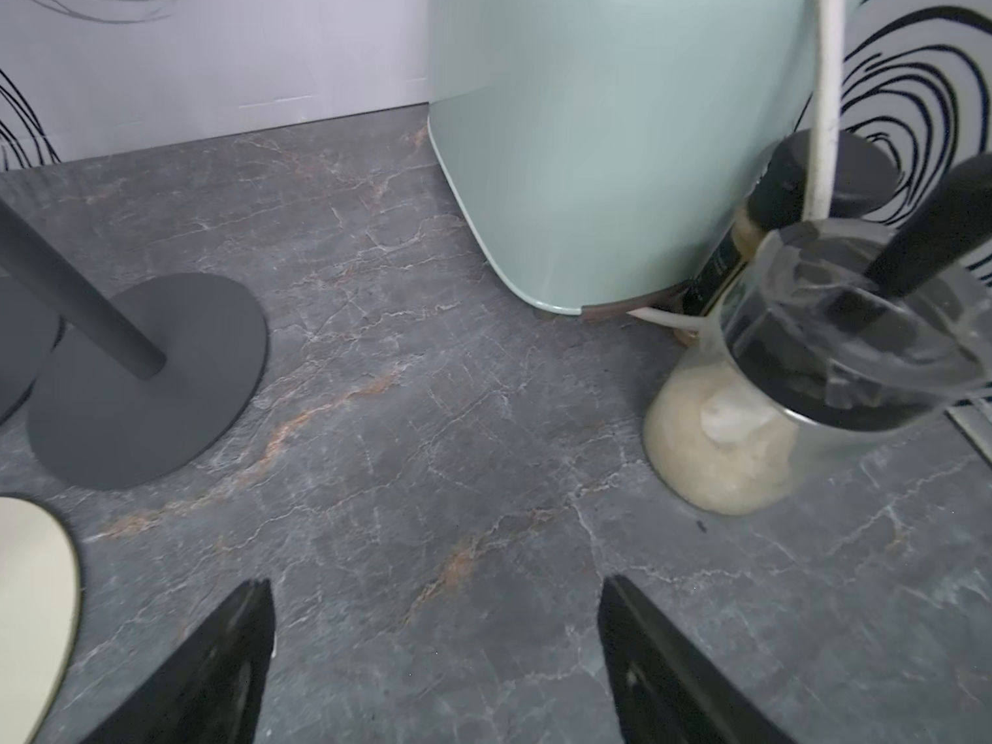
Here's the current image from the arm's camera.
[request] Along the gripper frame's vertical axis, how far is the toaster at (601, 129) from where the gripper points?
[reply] It's 83 millimetres up.
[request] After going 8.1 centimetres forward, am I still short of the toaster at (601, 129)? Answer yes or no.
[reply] yes
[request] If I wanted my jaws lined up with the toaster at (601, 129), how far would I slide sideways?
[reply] Best guess: 63 millimetres to the right.
